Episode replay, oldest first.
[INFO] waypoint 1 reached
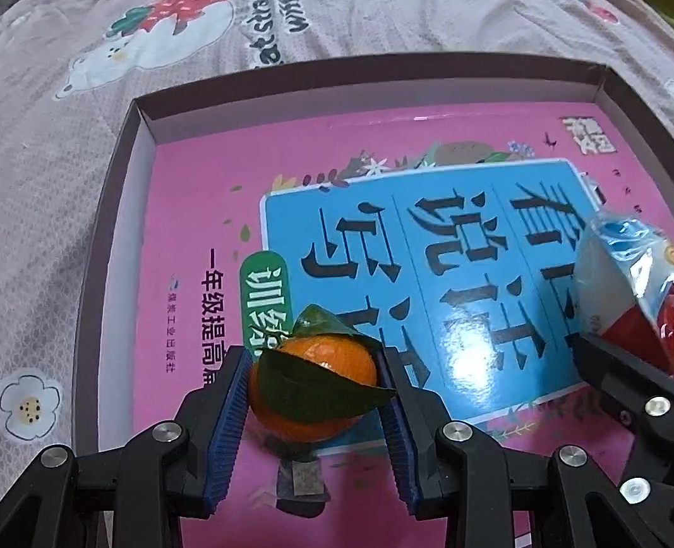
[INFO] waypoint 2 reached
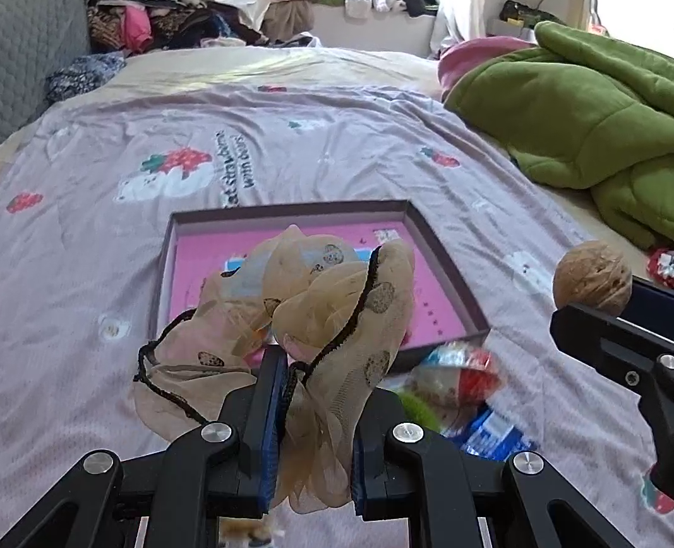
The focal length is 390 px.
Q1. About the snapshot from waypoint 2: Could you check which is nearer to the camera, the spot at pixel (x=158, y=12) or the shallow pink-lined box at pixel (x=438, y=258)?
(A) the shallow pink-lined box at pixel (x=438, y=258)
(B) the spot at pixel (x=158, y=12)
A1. (A)

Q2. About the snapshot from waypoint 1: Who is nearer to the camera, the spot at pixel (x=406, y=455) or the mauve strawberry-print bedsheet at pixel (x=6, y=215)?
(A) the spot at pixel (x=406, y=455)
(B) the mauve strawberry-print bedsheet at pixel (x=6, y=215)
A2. (A)

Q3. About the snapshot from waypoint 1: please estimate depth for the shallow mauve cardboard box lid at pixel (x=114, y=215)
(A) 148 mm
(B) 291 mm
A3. (A)

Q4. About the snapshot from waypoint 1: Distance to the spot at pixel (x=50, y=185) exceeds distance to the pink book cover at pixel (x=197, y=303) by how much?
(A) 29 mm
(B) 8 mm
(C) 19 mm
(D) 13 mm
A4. (A)

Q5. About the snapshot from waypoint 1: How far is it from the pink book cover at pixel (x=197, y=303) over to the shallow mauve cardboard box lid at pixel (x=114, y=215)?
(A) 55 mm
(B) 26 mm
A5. (A)

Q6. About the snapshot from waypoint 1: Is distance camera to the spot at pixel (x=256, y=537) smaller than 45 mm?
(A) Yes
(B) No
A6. (B)

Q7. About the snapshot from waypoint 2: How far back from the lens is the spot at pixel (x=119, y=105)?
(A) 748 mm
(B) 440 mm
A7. (A)

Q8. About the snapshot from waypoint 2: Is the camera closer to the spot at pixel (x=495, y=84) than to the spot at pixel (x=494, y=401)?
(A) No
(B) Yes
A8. (A)

